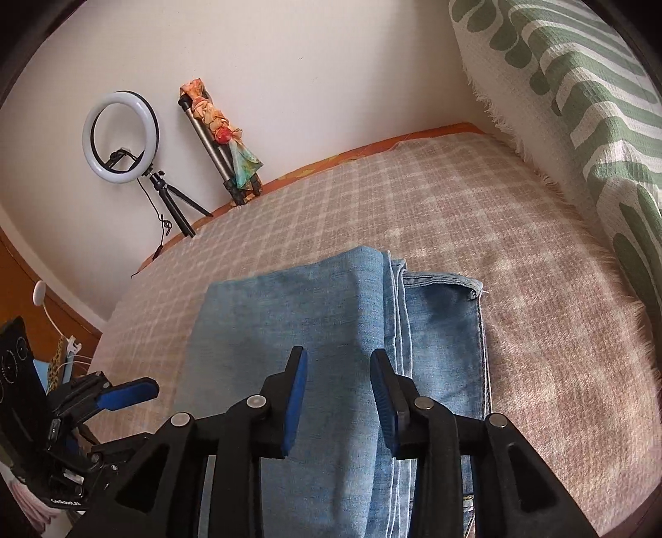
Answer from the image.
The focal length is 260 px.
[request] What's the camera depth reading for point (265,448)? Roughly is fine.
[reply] About 62 millimeters from the camera.
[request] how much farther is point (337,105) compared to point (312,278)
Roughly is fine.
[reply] Approximately 235 millimeters.
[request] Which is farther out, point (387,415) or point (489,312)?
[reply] Point (489,312), by depth.
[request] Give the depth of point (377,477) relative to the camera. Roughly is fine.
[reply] Estimated at 109 millimeters.
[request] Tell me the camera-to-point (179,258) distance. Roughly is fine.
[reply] 521 millimeters from the camera.
